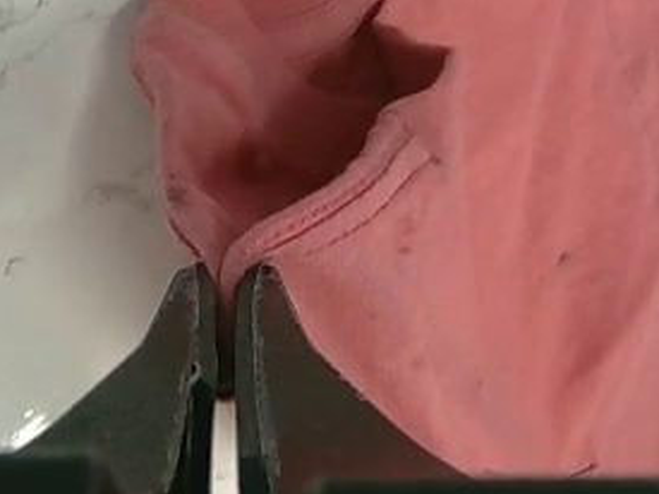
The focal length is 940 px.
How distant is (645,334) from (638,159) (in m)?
0.067

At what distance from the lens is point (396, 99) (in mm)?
233

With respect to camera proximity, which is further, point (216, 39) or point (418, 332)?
point (418, 332)

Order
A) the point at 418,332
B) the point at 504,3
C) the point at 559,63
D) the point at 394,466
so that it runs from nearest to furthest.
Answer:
the point at 394,466
the point at 418,332
the point at 504,3
the point at 559,63

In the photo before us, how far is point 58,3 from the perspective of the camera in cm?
17.1

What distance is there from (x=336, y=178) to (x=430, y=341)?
6.1cm

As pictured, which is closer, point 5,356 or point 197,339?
point 197,339

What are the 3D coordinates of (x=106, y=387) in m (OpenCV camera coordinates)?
(-0.023, 0.014, 0.095)

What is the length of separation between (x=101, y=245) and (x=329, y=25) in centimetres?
7.4

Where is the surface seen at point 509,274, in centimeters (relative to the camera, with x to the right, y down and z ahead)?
(5.2, 0.8, 28.5)

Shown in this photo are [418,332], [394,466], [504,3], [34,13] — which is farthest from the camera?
[504,3]

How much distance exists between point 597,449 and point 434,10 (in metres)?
0.184

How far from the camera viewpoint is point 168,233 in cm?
20.3

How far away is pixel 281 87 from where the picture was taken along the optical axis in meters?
0.207

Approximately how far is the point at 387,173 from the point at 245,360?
0.348 feet

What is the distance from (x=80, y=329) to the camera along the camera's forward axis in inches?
7.55

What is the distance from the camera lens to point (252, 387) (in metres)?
0.096

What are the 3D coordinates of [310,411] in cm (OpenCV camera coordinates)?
(-0.2, 1.5, 8.9)

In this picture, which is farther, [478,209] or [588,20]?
[588,20]

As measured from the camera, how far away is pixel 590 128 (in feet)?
0.987

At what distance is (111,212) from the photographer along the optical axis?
0.625 feet

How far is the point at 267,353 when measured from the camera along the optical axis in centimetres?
10.5

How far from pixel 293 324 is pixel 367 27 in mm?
127
